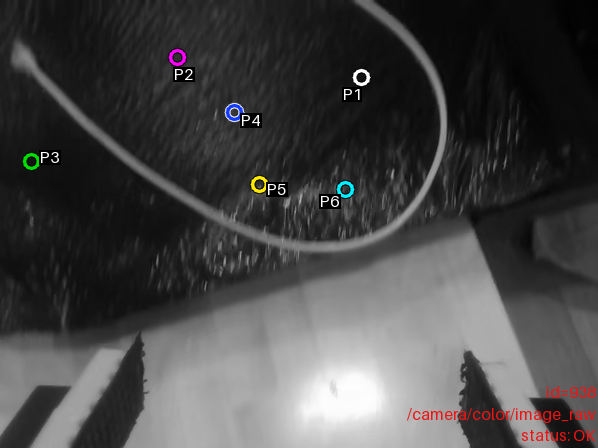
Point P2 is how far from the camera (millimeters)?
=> 537 millimeters
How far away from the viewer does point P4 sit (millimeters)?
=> 519 millimeters
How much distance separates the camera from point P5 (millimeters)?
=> 495 millimeters
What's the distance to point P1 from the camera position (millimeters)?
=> 532 millimeters
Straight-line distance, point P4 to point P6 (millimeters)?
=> 127 millimeters
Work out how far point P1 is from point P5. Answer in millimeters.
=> 143 millimeters
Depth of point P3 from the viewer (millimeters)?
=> 505 millimeters
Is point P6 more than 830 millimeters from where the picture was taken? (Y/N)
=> N
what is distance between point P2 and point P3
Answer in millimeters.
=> 160 millimeters
